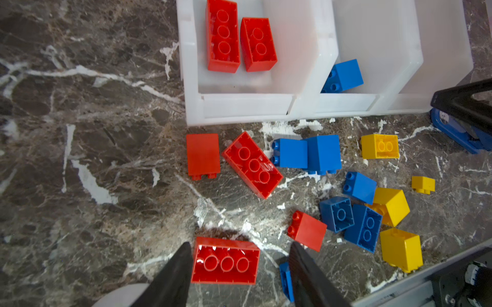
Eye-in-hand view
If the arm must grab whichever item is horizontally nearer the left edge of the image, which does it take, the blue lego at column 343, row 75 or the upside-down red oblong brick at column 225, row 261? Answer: The upside-down red oblong brick.
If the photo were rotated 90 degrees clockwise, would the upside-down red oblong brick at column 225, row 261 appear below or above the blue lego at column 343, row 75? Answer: Above.
